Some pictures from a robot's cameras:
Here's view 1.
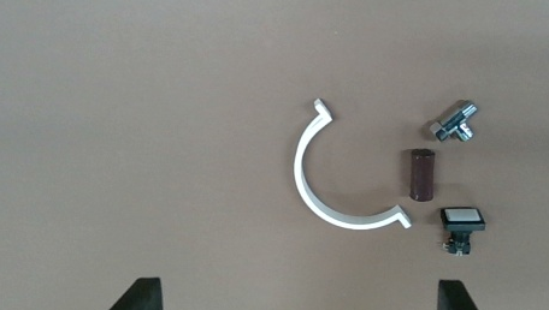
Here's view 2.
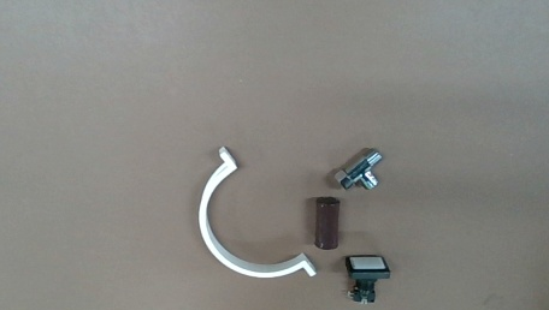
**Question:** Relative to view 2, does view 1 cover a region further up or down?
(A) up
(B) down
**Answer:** (B) down

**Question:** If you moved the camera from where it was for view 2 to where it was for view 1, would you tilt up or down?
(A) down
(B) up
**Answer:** (A) down

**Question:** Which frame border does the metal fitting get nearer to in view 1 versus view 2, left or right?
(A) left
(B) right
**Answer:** (B) right

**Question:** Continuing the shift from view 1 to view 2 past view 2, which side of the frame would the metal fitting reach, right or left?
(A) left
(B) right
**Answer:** (A) left

